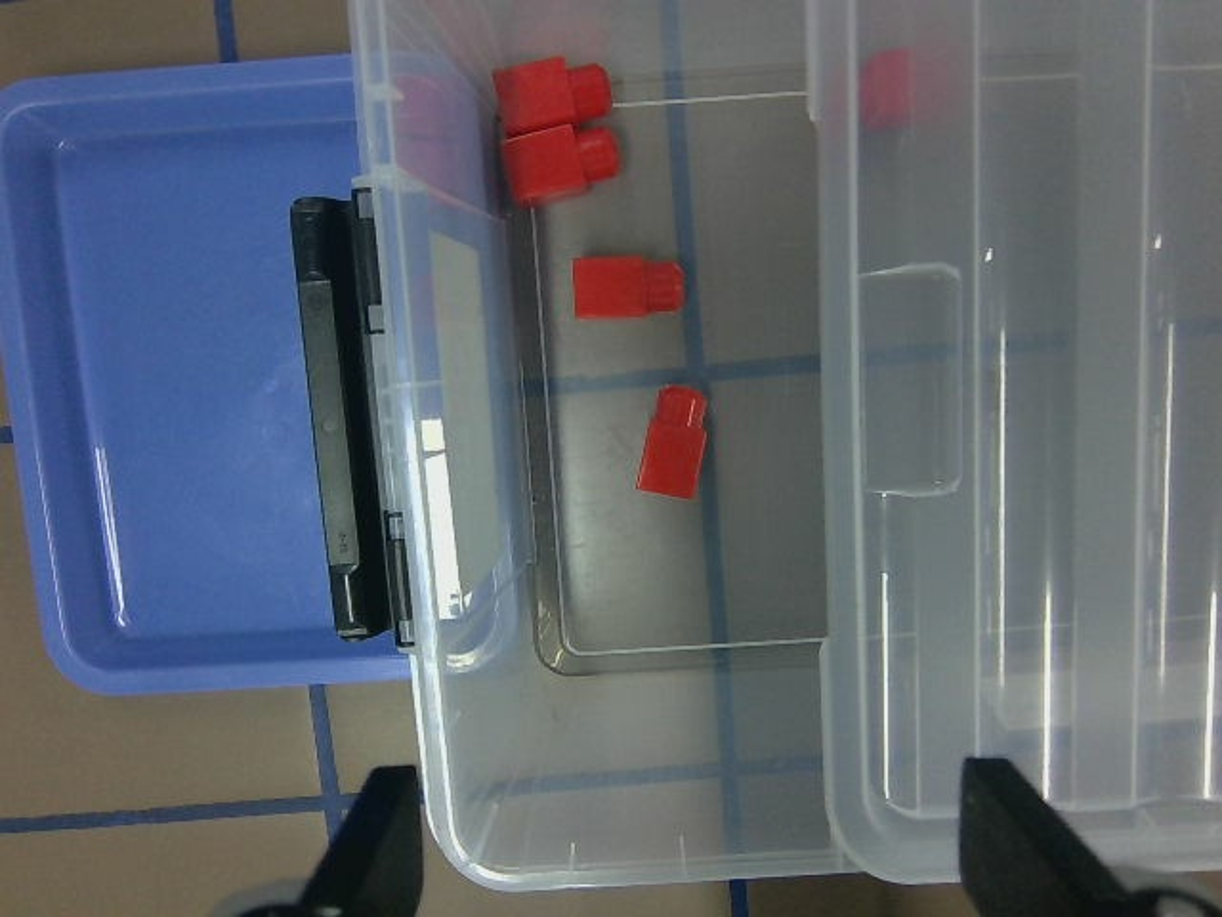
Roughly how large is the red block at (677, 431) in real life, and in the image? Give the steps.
Actual size ≈ 5.8 cm
Opposite edges: (665, 493), (687, 388)
Apparent size = √((687 - 665)² + (493 - 388)²) = 107 px
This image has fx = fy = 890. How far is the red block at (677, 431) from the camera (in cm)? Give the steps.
Distance = focal length × actual size / apparent size = 890 × 5.8 / 107 = 48.2 cm
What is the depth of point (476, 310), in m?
0.409
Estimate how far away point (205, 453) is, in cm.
50.2
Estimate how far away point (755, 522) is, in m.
0.504
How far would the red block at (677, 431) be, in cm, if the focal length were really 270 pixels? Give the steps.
Distance = focal length × actual size / apparent size = 270 × 5.8 / 107 = 14.6 cm
